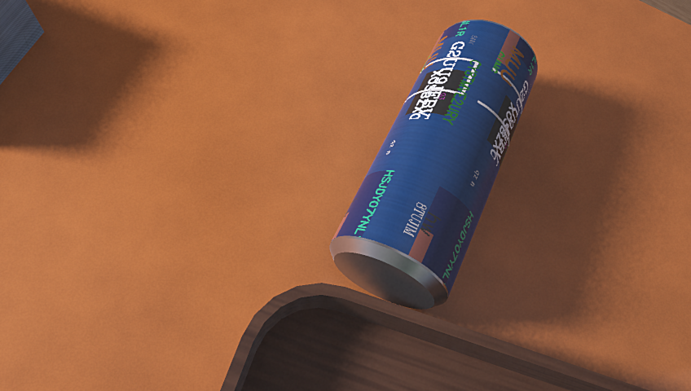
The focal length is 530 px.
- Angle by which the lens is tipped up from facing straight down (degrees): 25°
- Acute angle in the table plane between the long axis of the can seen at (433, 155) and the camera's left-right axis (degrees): 64°
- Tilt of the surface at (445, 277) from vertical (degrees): 39°
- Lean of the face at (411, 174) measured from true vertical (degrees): 72°
